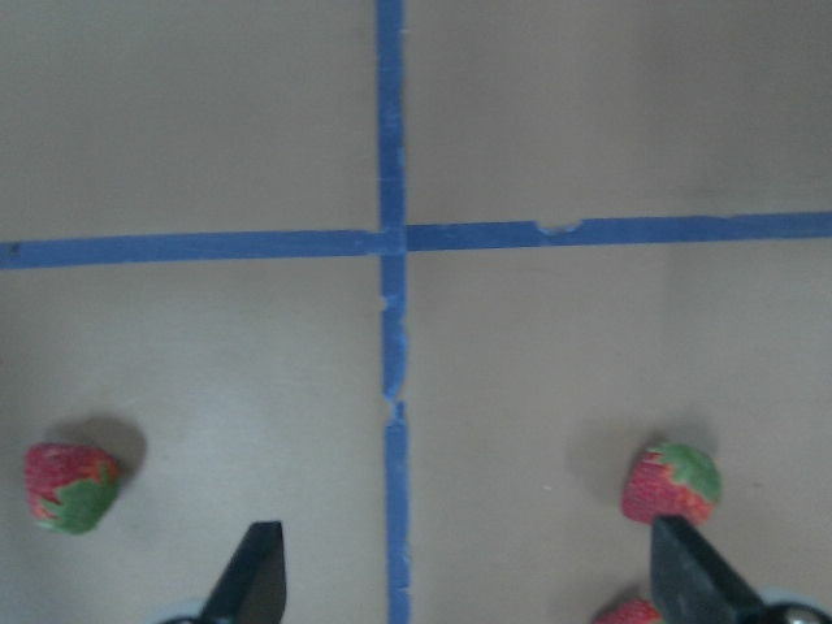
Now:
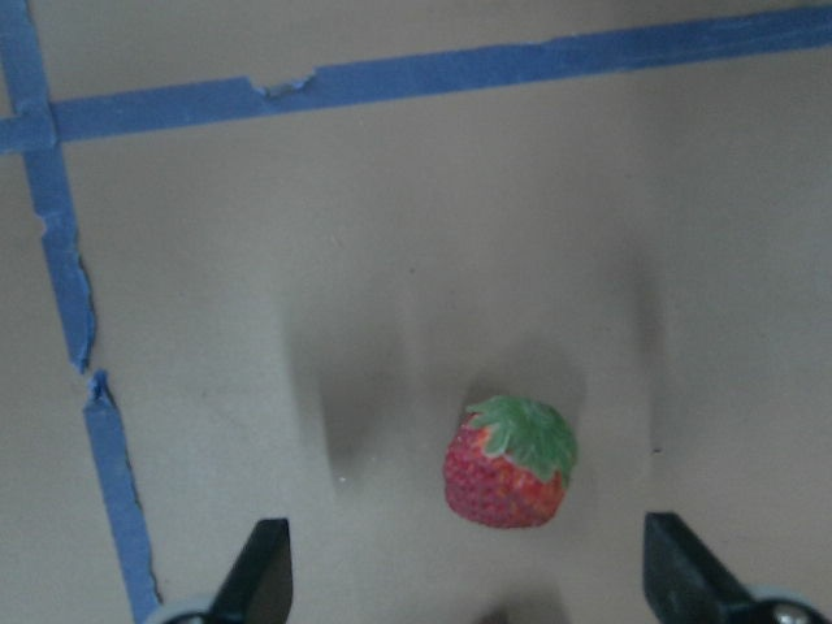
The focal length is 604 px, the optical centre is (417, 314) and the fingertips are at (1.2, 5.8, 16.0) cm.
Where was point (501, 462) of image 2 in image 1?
[681, 488]
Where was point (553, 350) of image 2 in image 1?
[703, 414]
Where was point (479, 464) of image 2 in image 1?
[665, 488]
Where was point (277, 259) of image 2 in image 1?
[534, 338]
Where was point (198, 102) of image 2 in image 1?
[501, 234]
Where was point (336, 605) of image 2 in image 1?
[523, 573]
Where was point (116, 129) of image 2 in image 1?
[445, 246]
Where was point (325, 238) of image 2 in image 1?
[568, 328]
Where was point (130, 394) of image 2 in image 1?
[419, 419]
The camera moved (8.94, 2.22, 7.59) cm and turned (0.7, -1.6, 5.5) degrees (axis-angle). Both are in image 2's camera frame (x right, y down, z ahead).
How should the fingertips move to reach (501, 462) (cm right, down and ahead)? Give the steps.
In image 1: (681, 488)
Lens distortion: small
With the camera's turn undone = (681, 488) rotated by (-0.7, 1.6, -5.5) degrees = (718, 471)
Shift in x = 718 − 501 = 217 px
Pixels from centre = 718 − 417 = 301 px
Depth = (focal length × move right − pixels from centre × move ahead) / shift = (604 × 8.94 − 301 × 7.59) / 217 = (5399.76 − 2284.59) / 217 = 3115.17 / 217 = 14.4 cm
Right of the camera = (x − centre x) × depth / focal length = (501 − 417) × 14.4 / 604 = 2.0 cm
Down from the camera = (y − centre y) × depth / focal length = (462 − 314) × 14.4 / 604 = 3.5 cm
Offset = (right, down, depth) − fingertips = (2.0, 3.5, 14.4) − (1.2, 5.8, 16.0) = (0.8, -2.3, -1.6) cm
Between the fingers? no
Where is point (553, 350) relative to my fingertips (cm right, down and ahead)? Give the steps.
In image 1: (703, 414)
Lens distortion: small
With the camera's turn undone = (703, 414) rotated by (-0.7, 1.6, -5.5) degrees = (733, 394)
Shift in x = 733 − 553 = 180 px
Pixels from centre = 733 − 417 = 316 px
Depth = (focal length × move right − pixels from centre × move ahead) / shift = (604 × 8.94 − 316 × 7.59) / 180 = (5399.76 − 2398.44) / 180 = 3001.32 / 180 = 16.7 cm
Right of the camera = (x − centre x) × depth / focal length = (553 − 417) × 16.7 / 604 = 3.8 cm
Down from the camera = (y − centre y) × depth / focal length = (350 − 314) × 16.7 / 604 = 1.0 cm
Offset = (right, down, depth) − fingertips = (3.8, 1.0, 16.7) − (1.2, 5.8, 16.0) = (2.6, -4.8, 0.7) cm
Between the fingers? no
